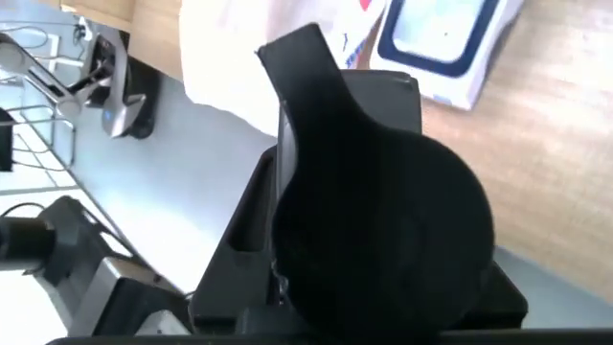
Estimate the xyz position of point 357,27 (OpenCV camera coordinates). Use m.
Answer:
(0.050, -0.141, 0.307)

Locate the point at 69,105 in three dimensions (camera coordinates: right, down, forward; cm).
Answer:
(-123.9, -34.1, 162.6)

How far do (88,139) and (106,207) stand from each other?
0.58m

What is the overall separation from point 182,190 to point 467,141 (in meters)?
1.67

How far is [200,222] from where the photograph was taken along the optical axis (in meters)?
1.65

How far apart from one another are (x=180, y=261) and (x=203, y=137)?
0.70 metres

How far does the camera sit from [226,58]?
375mm

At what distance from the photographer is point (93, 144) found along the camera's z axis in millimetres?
2323

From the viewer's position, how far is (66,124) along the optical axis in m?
2.58

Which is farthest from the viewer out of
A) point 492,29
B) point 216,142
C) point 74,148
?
point 74,148

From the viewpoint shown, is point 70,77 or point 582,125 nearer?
point 582,125

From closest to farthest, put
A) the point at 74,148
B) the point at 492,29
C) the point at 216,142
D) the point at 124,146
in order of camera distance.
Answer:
1. the point at 492,29
2. the point at 216,142
3. the point at 124,146
4. the point at 74,148

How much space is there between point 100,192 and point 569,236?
2638 mm

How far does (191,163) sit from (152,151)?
37.1 cm

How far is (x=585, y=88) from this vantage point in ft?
0.80

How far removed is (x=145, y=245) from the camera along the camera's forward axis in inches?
76.01

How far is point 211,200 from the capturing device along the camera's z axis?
1609mm

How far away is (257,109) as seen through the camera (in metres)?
0.34

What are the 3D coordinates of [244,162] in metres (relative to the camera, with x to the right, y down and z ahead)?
(-0.293, -0.042, 1.487)

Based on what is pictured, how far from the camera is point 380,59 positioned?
277mm

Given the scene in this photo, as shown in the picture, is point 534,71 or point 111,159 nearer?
point 534,71

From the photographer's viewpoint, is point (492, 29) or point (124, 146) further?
point (124, 146)

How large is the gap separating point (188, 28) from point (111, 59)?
1.75 metres
